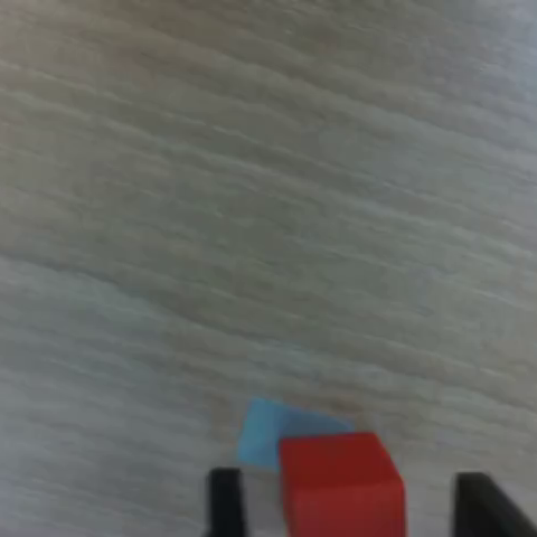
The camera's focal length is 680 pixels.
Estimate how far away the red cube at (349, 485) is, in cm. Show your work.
Actual size ≈ 2.6 cm
Edge pixels: (283, 488), (402, 483)
Size in pixels = √((402 − 283)² + (488 − 483)²) = 119 px
Depth = focal length × actual size / size in pixels = 680 × 2.6 / 119 = 14.9 cm
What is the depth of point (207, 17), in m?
0.151
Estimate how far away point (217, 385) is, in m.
0.172
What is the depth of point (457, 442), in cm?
17.6
